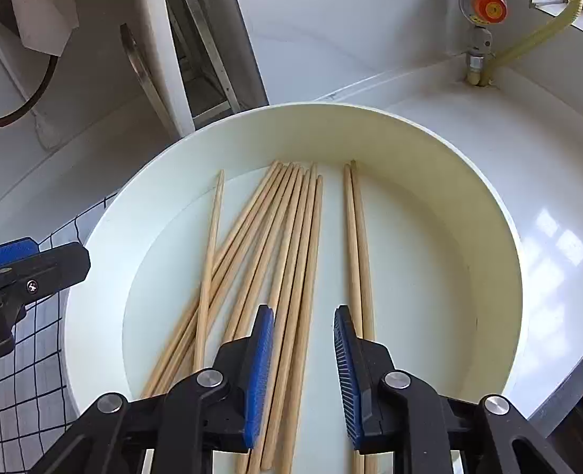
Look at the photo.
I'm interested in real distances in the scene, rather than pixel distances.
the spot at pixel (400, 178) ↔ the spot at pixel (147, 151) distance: 34 cm.
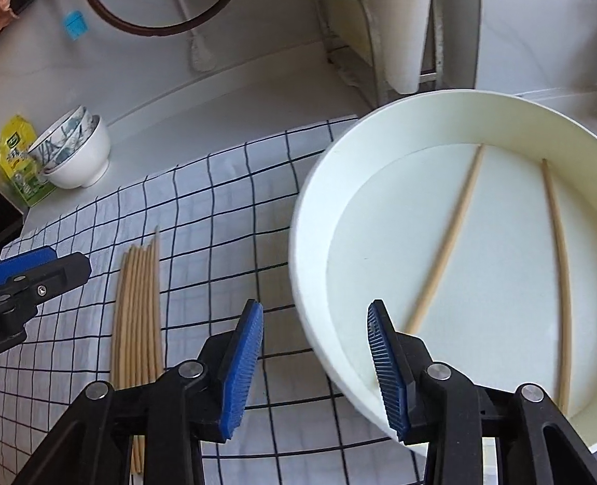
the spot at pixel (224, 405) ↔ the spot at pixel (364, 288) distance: 16 cm.
